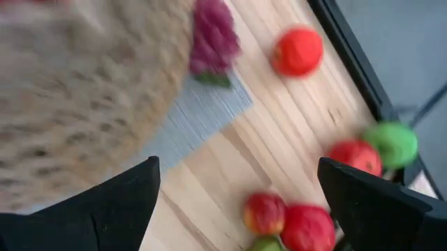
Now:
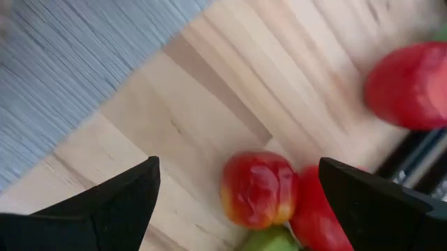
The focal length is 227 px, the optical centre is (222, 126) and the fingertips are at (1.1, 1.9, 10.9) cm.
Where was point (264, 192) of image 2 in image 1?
[270, 212]
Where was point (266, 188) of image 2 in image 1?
[271, 211]
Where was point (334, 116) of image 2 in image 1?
[309, 175]
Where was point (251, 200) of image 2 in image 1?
[263, 217]
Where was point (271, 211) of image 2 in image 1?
[272, 224]
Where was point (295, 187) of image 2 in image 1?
[285, 215]
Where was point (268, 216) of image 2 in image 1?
[271, 227]
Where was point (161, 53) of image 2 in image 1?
[219, 133]
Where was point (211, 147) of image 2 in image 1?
[238, 187]
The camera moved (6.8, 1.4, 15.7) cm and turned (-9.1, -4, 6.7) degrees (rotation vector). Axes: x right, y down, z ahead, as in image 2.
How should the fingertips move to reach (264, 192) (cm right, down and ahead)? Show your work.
In image 1: (270, 212)
Lens distortion: small
Without the rotation = (270, 212) rotated by (9.1, 4, -6.7) degrees = (292, 167)
Shift in x = 292 - 264 = 28 px
Pixels from centre = 292 - 222 = 70 px
Depth = (focal length * move right - pixels from centre * move ahead) / shift = (227 * 6.8 - 70 * 15.7) / 28 = (1543.6 - 1099) / 28 = 444.6 / 28 = 15.9 cm
Right of the camera = (x - centre x) * depth / focal length = (264 - 222) * 15.9 / 227 = 2.9 cm
Down from the camera = (y - centre y) * depth / focal length = (192 - 126) * 15.9 / 227 = 4.6 cm
From the fingertips = (right, down, depth) - fingertips = (2.9, 4.6, 15.9) - (1.1, 1.9, 10.9) = (1.8, 2.7, 5.0) cm
Would closing now pinch that exact spot? no
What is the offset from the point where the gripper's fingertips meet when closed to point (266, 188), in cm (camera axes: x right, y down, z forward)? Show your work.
In image 1: (271, 211)
Lens distortion: small
Without the rotation = (271, 211) rotated by (9.1, 4, -6.7) degrees = (293, 166)
Shift in x = 293 - 266 = 27 px
Pixels from centre = 293 - 222 = 71 px
Depth = (focal length * move right - pixels from centre * move ahead) / shift = (227 * 6.8 - 71 * 15.7) / 27 = (1543.6 - 1114.7) / 27 = 428.9 / 27 = 15.9 cm
Right of the camera = (x - centre x) * depth / focal length = (266 - 222) * 15.9 / 227 = 3.1 cm
Down from the camera = (y - centre y) * depth / focal length = (188 - 126) * 15.9 / 227 = 4.3 cm
From the fingertips = (right, down, depth) - fingertips = (3.1, 4.3, 15.9) - (1.1, 1.9, 10.9) = (2.0, 2.4, 5.0) cm
Would closing now pinch that exact spot? no
